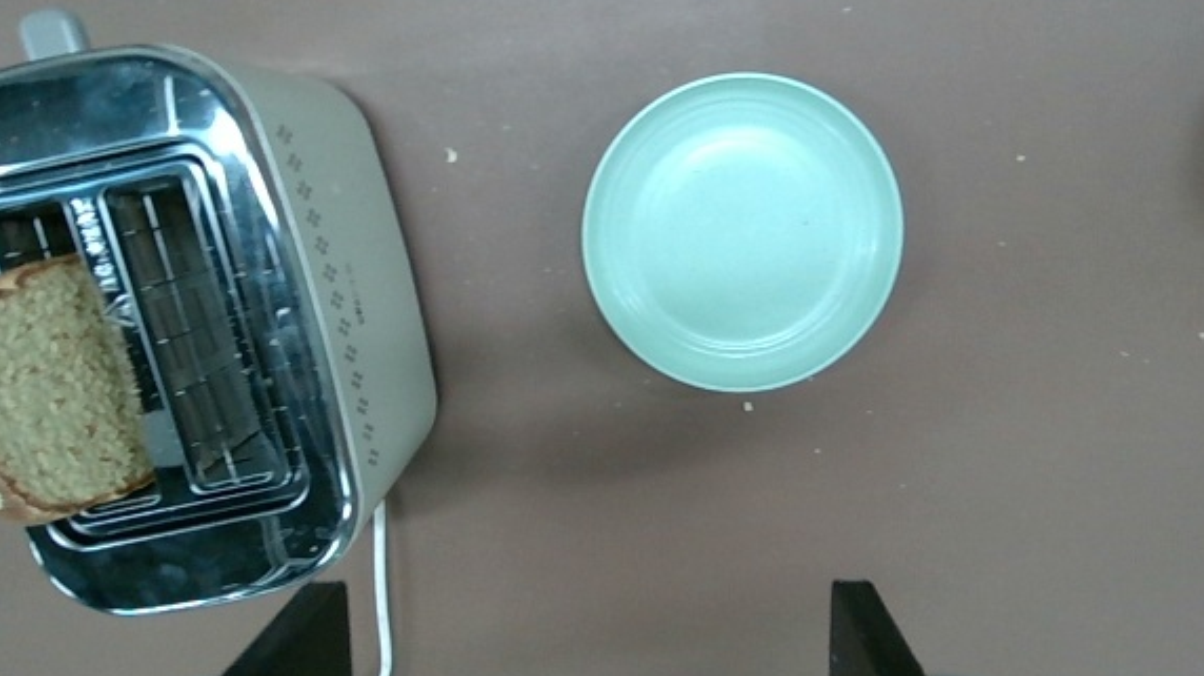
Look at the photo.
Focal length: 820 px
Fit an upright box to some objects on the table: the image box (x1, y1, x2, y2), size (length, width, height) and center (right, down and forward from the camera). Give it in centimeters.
mint green plate: [583, 74, 903, 392], [19.5, 19.4, 2.0], [8.9, -6.5, 51.5] cm

